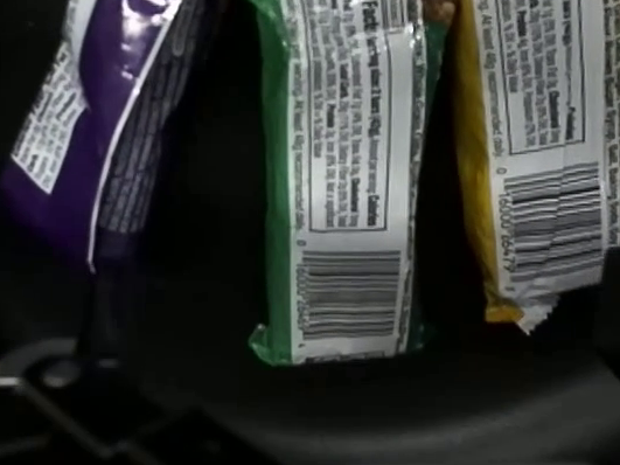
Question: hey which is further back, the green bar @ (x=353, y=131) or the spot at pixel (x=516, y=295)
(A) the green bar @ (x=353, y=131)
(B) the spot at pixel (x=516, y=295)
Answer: (B)

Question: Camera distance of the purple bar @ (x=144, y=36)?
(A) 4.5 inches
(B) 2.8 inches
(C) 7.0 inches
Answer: (C)

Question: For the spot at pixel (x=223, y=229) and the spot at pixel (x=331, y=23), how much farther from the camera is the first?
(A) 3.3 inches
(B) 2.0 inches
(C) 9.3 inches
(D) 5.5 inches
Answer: (B)

